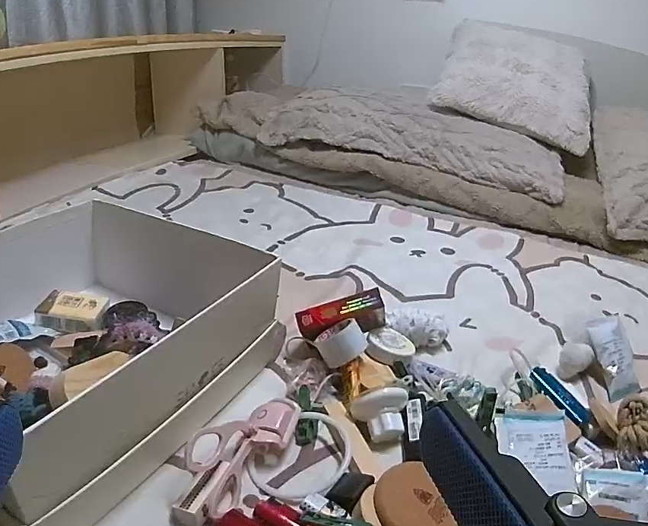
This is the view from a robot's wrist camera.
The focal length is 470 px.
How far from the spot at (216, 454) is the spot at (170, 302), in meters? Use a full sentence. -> The straight-line distance between the spot at (170, 302) and the spot at (216, 454) is 0.242 m.
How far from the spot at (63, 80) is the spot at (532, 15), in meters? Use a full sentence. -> The straight-line distance between the spot at (532, 15) and the spot at (63, 80) is 1.231 m.
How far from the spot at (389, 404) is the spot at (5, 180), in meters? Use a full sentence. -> The straight-line distance between the spot at (5, 180) and the spot at (389, 404) is 0.916 m.
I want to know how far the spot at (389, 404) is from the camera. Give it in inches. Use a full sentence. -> The range from the camera to the spot at (389, 404) is 14.9 in.
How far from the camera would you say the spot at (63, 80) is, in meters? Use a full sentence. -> The range from the camera to the spot at (63, 80) is 0.938 m.
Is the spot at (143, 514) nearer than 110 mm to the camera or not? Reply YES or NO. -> NO
